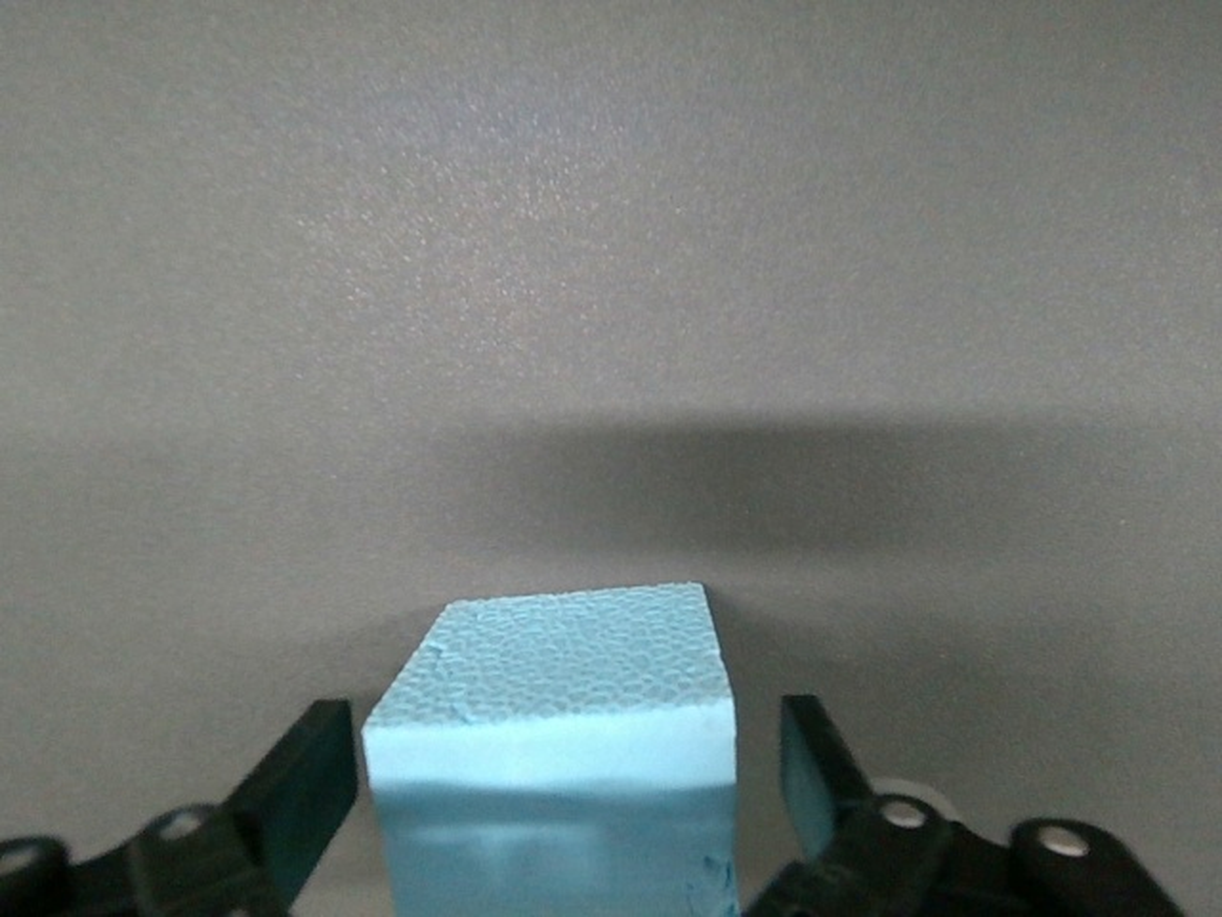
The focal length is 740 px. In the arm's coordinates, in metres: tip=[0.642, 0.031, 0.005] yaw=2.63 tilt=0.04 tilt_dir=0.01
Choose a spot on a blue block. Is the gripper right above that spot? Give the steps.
Blue block: pixel (548, 744)
Going straight down, the gripper lands at: (570, 746)
Gap right in the picture ≈ 0.003 m
Gap up in the picture ≈ 0.028 m
Picture right, in the arm's axes = (cos(yaw), sin(yaw)) = (cos(2.63), sin(2.63)) = (-0.872, 0.490)
Picture up, in the arm's axes = (-sin(yaw), cos(yaw)) = (-0.490, -0.872)
Move = gap right × picture right + gap up × picture up = 0.003 × (-0.872, 0.490) + 0.028 × (-0.490, -0.872) = (-0.016, -0.023) m
Target = tip + move = (0.642, 0.031) + (-0.016, -0.023) = (0.626, 0.008) m
Length of the move = √((-0.016)² + (-0.023)²) = 0.028 m
Lined up (within 0.02 m)? 0.028 ≥ 0.02, so no
